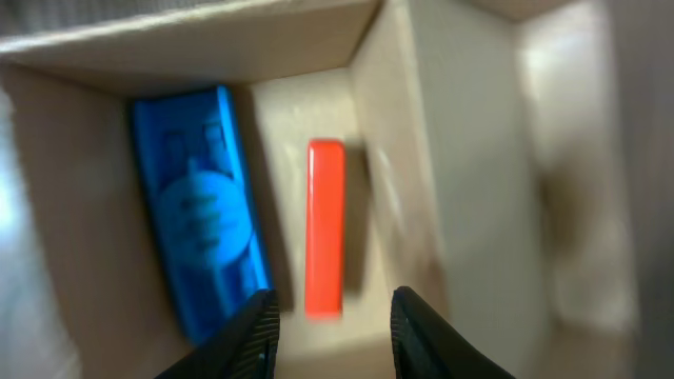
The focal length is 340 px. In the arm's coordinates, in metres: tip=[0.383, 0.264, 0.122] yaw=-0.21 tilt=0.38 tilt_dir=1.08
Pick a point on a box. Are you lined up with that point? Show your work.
Box: at (384, 75)
Spot straight below the gripper: (315, 240)
Gap right in the image ≈ 0.026 m
Gap up in the image ≈ 0.079 m
Image right, in the arm's axes = (cos(yaw), sin(yaw)) = (cos(-0.21), sin(-0.21)) = (0.978, -0.208)
Image up, in the arm's axes = (-sin(yaw), cos(yaw)) = (0.208, 0.978)
Move = gap right · image right + gap up · image up = 0.026 · (0.978, -0.208) + 0.079 · (0.208, 0.978) = (0.042, 0.072) m
Goal = tip + move = (0.383, 0.264) + (0.042, 0.072) = (0.425, 0.336) m
Distance to move = √(0.042² + 0.072²) = 0.083 m
Lined up (within 0.02 m)? 0.083 ≥ 0.02, so no
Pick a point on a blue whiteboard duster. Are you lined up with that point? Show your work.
Blue whiteboard duster: at (185, 133)
Spot straight below the gripper: (315, 240)
Gap right in the image ≈ -0.074 m
Gap up in the image ≈ 0.059 m
Image right, in the arm's axes = (cos(yaw), sin(yaw)) = (cos(-0.21), sin(-0.21)) = (0.978, -0.208)
Image up, in the arm's axes = (-sin(yaw), cos(yaw)) = (0.208, 0.978)
Move = gap right · image right + gap up · image up = -0.074 · (0.978, -0.208) + 0.059 · (0.208, 0.978) = (-0.060, 0.073) m
Goal = tip + move = (0.383, 0.264) + (-0.060, 0.073) = (0.323, 0.337) m
Distance to move = √((-0.060)² + 0.073²) = 0.094 m
Lined up (within 0.02 m)? 0.094 ≥ 0.02, so no
